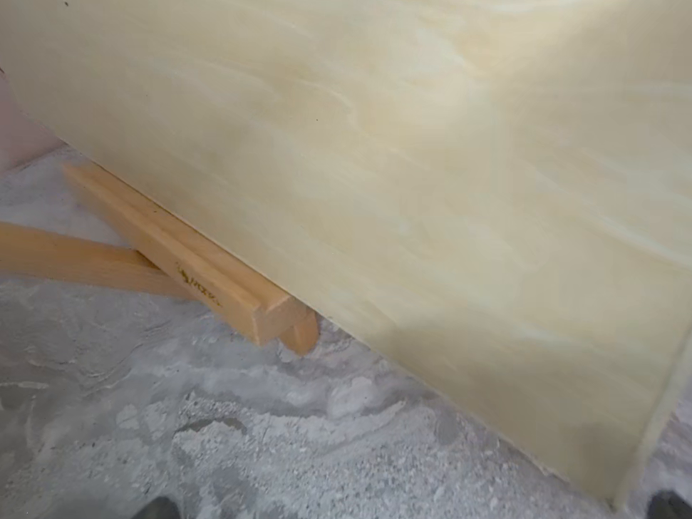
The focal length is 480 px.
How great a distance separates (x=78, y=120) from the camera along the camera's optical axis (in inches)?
12.19

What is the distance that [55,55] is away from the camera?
0.957 ft

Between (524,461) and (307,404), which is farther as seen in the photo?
(307,404)

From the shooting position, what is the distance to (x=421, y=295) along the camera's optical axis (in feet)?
0.50

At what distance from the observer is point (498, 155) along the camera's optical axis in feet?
0.36

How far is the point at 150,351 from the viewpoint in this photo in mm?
299

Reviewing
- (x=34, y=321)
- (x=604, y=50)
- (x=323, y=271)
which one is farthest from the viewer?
(x=34, y=321)

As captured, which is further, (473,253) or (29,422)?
(29,422)

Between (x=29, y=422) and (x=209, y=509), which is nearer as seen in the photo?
(x=209, y=509)

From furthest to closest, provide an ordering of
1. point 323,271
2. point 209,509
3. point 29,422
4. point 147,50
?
1. point 29,422
2. point 209,509
3. point 147,50
4. point 323,271

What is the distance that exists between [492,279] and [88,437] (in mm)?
248

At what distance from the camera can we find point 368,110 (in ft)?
0.44

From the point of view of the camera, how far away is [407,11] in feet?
0.36

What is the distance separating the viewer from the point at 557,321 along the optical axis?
117 mm

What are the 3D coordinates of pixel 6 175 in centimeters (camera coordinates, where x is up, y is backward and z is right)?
(7.3, -49.0, -30.6)

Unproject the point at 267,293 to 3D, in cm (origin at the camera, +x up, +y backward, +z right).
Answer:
(-1.4, -22.0, -3.3)

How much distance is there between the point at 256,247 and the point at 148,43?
8.8 centimetres

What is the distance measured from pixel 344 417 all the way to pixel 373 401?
1.5 cm

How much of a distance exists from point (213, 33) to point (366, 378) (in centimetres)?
15.4

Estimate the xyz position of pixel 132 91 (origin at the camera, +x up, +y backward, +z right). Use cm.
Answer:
(7.3, -24.0, -9.7)

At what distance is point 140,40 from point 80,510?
20.9cm

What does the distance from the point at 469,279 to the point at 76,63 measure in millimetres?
244

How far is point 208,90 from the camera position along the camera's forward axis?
191 mm
